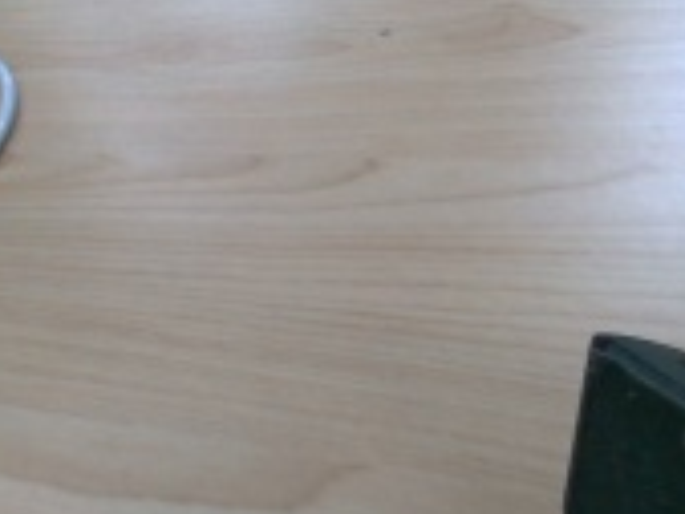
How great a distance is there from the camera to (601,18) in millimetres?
280

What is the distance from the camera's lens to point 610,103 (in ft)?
0.825

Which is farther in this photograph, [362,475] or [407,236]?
[407,236]

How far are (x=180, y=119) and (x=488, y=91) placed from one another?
91 mm

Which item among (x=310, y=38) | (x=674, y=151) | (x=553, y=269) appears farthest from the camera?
(x=310, y=38)

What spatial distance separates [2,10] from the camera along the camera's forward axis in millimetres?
354

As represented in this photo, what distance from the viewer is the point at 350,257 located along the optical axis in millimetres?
224

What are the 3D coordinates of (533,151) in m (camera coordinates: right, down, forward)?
(0.047, -0.026, 0.242)

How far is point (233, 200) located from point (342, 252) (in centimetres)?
3.9

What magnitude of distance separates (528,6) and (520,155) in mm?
70

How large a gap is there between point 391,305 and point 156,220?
0.074 meters

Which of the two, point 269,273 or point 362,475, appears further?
point 269,273

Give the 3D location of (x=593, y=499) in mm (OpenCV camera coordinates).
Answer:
(27, 27, 101)

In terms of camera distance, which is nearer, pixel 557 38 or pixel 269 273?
pixel 269 273

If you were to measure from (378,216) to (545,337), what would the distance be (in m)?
0.056

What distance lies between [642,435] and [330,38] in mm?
224

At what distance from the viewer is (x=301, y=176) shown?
0.818 feet

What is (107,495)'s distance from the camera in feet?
0.597

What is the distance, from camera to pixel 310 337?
0.207 meters

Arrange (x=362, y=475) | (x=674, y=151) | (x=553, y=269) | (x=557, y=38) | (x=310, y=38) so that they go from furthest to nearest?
(x=310, y=38) → (x=557, y=38) → (x=674, y=151) → (x=553, y=269) → (x=362, y=475)

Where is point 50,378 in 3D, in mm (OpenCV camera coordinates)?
(-72, 30, 208)

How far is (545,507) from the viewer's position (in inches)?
6.70

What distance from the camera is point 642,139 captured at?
9.42 inches
